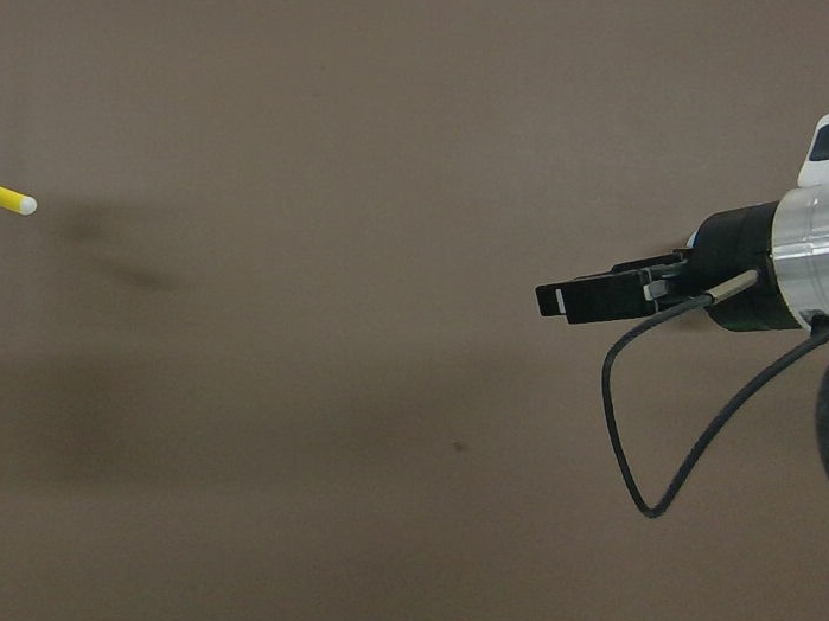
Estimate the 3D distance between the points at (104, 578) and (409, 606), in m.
0.310
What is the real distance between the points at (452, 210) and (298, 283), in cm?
18.6
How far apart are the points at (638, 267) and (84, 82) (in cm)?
62.3
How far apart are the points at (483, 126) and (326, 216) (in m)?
0.200
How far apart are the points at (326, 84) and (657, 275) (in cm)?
48.3
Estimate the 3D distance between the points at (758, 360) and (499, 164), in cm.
34.1
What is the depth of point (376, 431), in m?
0.851
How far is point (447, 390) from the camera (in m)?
0.856
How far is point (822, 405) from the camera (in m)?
0.344
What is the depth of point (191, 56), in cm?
90.7
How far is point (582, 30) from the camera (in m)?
0.923
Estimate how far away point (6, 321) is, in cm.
86.0
